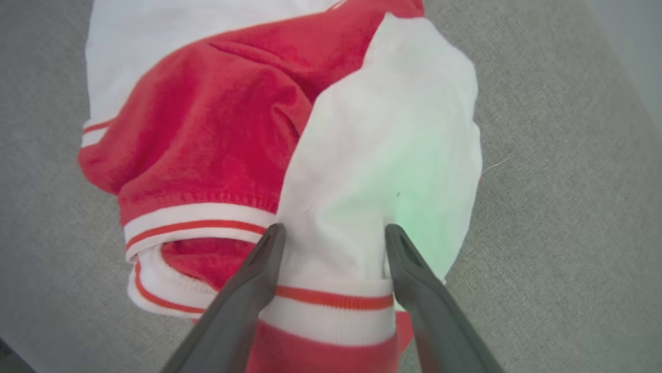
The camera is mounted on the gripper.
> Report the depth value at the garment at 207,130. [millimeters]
Roughly 101 millimeters.
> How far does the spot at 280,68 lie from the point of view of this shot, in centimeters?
Close to 10.4 centimeters.
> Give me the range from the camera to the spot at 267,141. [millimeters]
Looks like 108 millimeters.
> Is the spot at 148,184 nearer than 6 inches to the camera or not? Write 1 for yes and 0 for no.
1
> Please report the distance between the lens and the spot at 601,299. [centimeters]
Roughly 17.3 centimeters.
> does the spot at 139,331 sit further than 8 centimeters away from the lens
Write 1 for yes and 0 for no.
1
